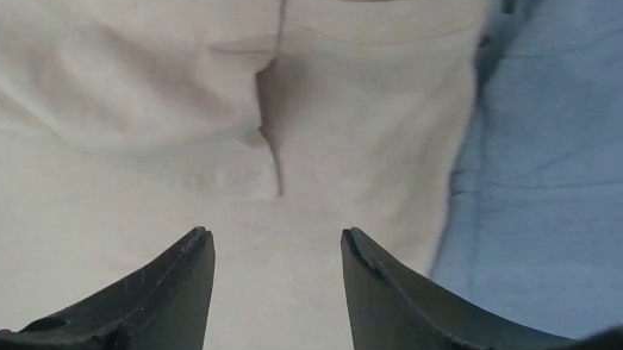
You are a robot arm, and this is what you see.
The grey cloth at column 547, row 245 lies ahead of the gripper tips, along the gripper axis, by 29 millimetres.
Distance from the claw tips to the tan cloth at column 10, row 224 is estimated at 216 millimetres.
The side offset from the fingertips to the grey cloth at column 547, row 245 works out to 121 millimetres to the right.
